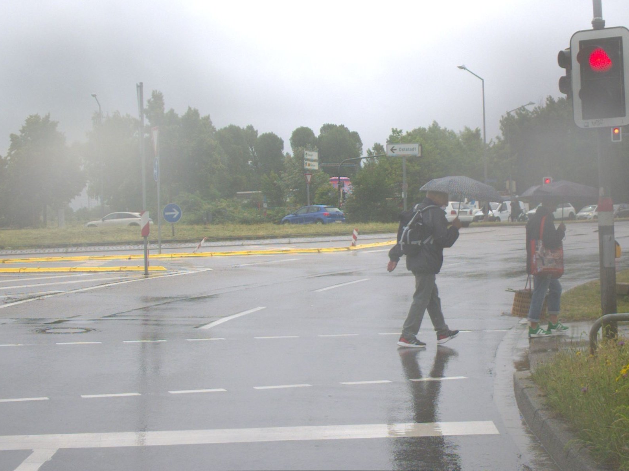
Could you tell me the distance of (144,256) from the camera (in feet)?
106

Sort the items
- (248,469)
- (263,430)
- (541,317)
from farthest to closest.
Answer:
(541,317)
(263,430)
(248,469)

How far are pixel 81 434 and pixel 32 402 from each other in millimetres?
1504

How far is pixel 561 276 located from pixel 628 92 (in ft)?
7.08

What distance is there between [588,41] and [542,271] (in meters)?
2.48

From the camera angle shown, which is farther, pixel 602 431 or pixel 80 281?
pixel 80 281

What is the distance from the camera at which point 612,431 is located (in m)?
7.27

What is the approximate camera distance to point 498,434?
895 cm

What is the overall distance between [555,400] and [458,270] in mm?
4574

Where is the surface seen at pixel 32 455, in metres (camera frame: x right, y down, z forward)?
(-1.72, 1.33, 8.21)

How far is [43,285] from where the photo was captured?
23.2 metres

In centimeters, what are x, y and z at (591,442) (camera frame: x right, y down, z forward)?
(147, 109, 711)

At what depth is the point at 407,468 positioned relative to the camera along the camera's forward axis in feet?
45.3

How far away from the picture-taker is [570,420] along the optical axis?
27.8 feet

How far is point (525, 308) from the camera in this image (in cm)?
1485

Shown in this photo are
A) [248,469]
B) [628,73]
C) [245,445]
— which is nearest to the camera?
[248,469]

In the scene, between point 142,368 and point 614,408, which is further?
point 142,368

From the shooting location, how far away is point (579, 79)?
1393cm

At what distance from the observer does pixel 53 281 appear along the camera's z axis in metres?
24.6

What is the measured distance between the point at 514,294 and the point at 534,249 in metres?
0.55

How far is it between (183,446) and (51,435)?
0.92 meters

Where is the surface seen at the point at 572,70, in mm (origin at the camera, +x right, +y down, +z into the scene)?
(2634, -1680, 13740)

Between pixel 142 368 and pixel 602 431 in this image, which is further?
pixel 142 368
